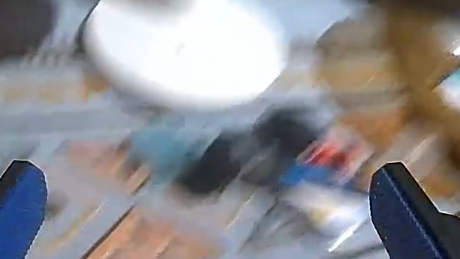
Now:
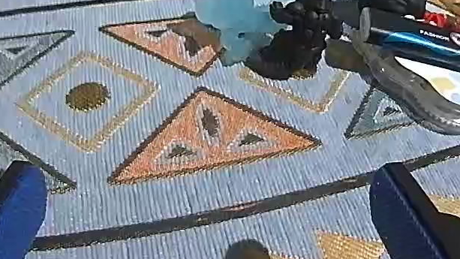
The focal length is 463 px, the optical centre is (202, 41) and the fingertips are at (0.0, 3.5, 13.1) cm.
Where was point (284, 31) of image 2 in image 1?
[204, 159]
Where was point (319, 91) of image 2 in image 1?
[224, 214]
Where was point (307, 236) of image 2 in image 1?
out of view
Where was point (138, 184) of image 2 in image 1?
out of view
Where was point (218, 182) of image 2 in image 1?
out of view
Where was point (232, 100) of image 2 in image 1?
[158, 216]
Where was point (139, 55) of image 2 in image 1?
[88, 172]
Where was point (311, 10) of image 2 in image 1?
[228, 143]
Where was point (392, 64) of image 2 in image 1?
[287, 192]
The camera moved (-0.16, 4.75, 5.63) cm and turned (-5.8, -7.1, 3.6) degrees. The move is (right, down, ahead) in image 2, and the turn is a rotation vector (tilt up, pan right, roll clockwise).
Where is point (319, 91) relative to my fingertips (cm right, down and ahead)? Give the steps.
Same point in image 1: (224, 214)
Lens distortion: too large to triangulate
Estimated depth ≈ 20.6 cm
Right of the camera = (x - centre x) * depth / focal length = (319 - 202) * 20.6 / 463 = 5.2 cm
Down from the camera = (y - centre y) * depth / focal length = (91 - 41) * 20.6 / 463 = 2.2 cm
From the fingertips = (right, down, depth) - fingertips = (5.2, 2.2, 20.6) - (0.0, 3.5, 13.1) = (5.2, -1.3, 7.5) cm
Between the fingers? no
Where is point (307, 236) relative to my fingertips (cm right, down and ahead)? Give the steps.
Same point in image 1: out of view, so can't triangulate
Estimated depth ≈ 15.2 cm
Right of the camera ≈ 3.7 cm
Down from the camera ≈ 7.0 cm
From the fingertips = (right, down, depth) - fingertips = (3.7, 7.0, 15.2) - (0.0, 3.5, 13.1) = (3.7, 3.5, 2.1) cm
Between the fingers? no
